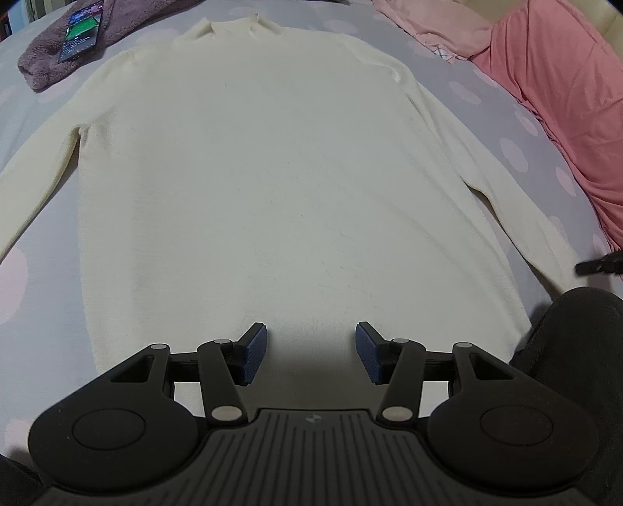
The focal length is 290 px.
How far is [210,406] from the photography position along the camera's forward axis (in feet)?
0.210

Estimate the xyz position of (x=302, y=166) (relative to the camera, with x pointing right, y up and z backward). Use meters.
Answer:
(-0.009, 0.085, -0.243)

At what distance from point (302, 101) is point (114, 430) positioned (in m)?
0.316

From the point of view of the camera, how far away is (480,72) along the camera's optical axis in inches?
18.65

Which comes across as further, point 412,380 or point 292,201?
point 292,201

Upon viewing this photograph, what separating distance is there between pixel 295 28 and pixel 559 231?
500 millimetres

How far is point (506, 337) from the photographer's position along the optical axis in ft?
0.720

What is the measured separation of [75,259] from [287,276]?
164mm

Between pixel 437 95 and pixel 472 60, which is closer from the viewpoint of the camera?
pixel 437 95

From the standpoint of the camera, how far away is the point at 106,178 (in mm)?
199

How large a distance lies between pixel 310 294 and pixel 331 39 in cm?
41.0

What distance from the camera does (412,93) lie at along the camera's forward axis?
1.113 feet

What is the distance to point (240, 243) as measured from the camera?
0.667 ft

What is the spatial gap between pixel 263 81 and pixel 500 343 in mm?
358

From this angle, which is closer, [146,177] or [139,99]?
[146,177]

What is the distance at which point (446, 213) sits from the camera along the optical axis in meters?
0.263

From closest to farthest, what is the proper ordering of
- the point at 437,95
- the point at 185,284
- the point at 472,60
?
the point at 185,284
the point at 437,95
the point at 472,60

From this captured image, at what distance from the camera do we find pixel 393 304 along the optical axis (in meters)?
0.210

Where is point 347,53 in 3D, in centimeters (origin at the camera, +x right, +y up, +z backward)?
(5.1, 31.1, -35.3)

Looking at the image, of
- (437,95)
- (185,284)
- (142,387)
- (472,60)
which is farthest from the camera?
(472,60)

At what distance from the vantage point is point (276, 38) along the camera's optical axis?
1.097 ft

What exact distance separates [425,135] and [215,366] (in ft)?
1.087

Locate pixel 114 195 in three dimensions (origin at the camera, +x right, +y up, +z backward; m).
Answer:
(-0.159, 0.056, -0.195)
